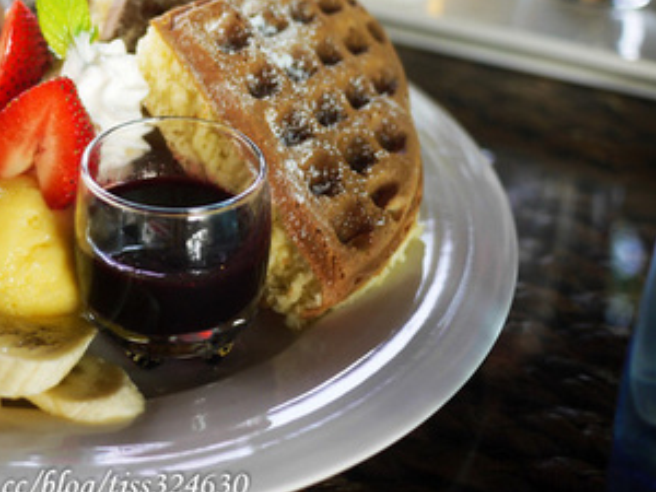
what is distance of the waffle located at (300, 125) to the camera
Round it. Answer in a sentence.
The distance between the camera and the waffle located at (300, 125) comes out to 47 centimetres.
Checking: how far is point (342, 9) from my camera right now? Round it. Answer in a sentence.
Judging by eye, point (342, 9) is 51 centimetres from the camera.
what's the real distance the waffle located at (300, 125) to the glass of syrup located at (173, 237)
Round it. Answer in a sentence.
In the real scene, the waffle located at (300, 125) and the glass of syrup located at (173, 237) are separated by 6 centimetres, point to point.
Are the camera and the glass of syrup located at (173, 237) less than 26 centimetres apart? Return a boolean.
False
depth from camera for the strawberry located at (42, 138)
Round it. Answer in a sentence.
The strawberry located at (42, 138) is at a depth of 46 centimetres.
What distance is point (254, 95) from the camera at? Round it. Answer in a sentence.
The distance between the camera and point (254, 95) comes out to 47 centimetres.
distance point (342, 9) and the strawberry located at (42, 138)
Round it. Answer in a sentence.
The real-world distance between point (342, 9) and the strawberry located at (42, 138) is approximately 10 centimetres.
